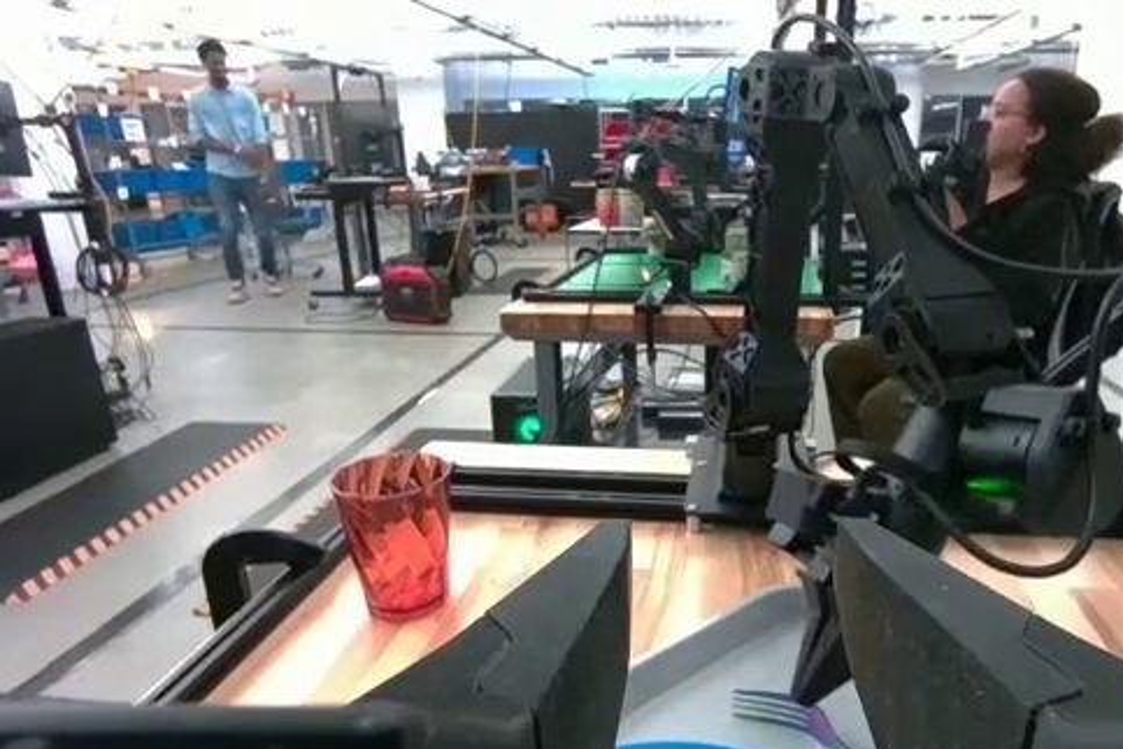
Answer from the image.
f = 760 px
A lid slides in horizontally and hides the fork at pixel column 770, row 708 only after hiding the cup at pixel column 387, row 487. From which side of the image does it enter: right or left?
left
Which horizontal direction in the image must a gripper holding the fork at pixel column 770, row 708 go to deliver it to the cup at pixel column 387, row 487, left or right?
left
